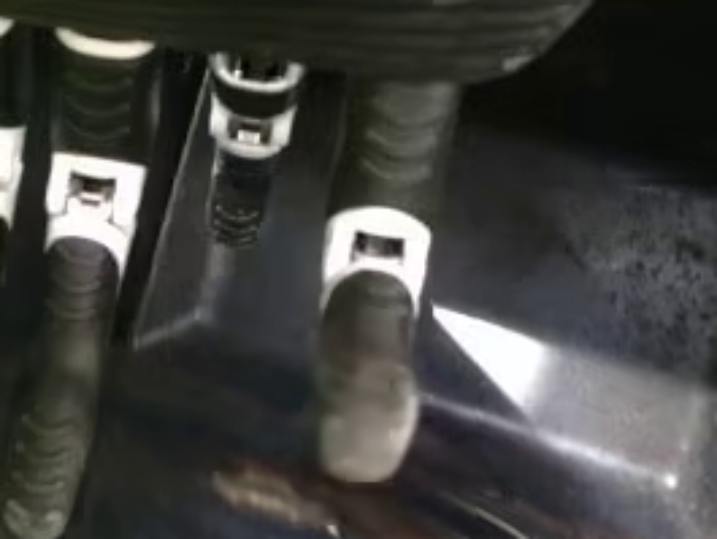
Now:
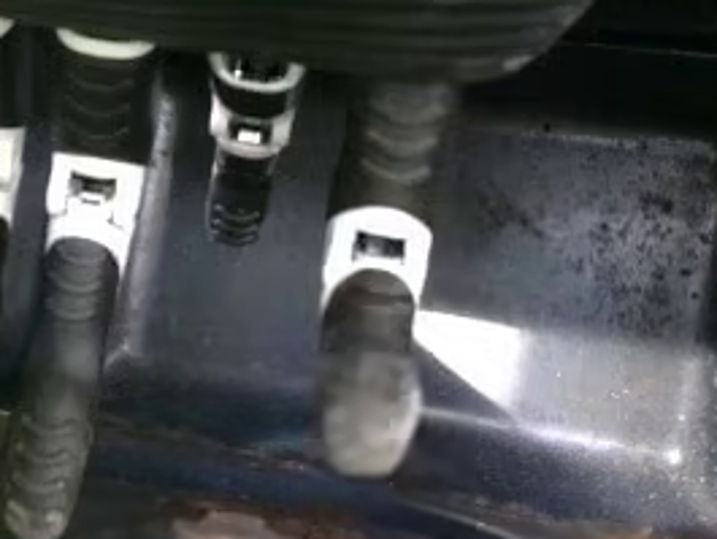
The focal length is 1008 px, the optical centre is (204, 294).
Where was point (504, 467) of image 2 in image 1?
[518, 467]
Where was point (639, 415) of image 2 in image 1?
[646, 439]
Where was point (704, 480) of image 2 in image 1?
[694, 507]
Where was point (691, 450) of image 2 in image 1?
[687, 478]
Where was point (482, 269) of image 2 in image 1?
[526, 288]
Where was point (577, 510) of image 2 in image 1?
[576, 516]
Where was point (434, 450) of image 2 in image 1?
[457, 444]
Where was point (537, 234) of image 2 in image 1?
[578, 263]
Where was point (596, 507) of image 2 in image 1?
[594, 516]
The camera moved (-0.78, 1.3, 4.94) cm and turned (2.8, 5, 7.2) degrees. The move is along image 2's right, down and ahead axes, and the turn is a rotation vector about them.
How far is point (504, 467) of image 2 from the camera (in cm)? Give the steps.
Same point in image 1: (518, 467)
Lens distortion: too large to triangulate
Depth ~ 37.5 cm
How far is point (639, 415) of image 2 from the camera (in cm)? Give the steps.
Same point in image 1: (646, 439)
Lens distortion: too large to triangulate
Depth ~ 36.1 cm
